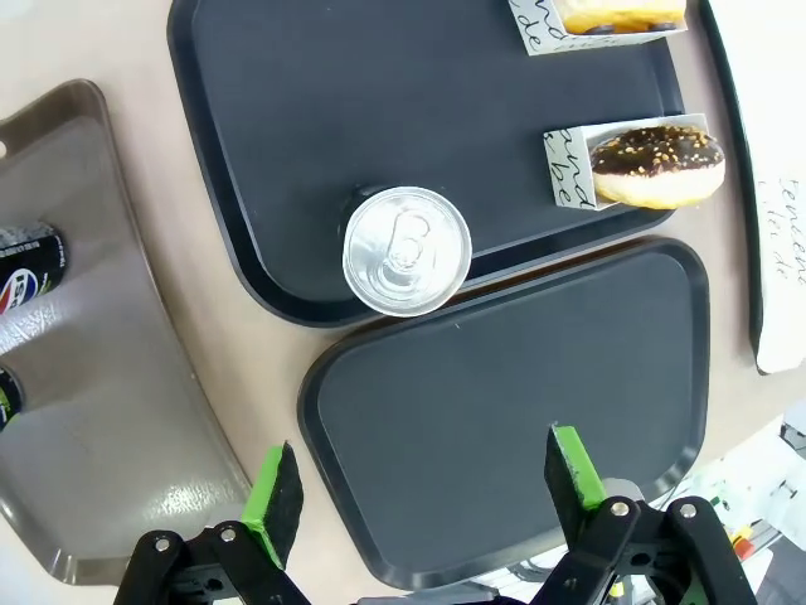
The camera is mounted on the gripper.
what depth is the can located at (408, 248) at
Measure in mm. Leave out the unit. 175
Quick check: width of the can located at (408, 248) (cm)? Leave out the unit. 5.1
